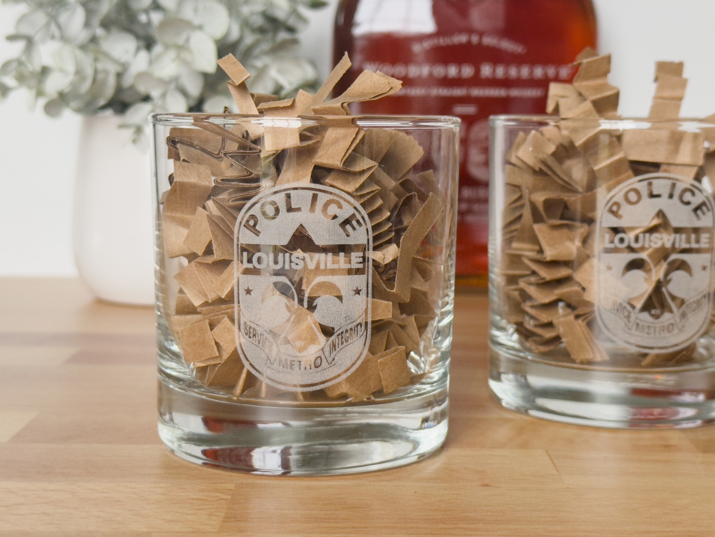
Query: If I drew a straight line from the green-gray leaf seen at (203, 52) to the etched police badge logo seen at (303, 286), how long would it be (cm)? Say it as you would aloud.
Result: Twenty-one centimetres
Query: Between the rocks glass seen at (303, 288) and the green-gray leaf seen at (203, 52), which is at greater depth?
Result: The green-gray leaf
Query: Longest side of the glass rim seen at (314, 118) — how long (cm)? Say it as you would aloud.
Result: Eight centimetres
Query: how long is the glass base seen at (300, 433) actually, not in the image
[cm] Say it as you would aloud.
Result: Eight centimetres
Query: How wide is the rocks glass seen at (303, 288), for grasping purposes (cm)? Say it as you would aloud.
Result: Eight centimetres
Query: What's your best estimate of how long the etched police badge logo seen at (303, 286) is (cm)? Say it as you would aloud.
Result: Five centimetres
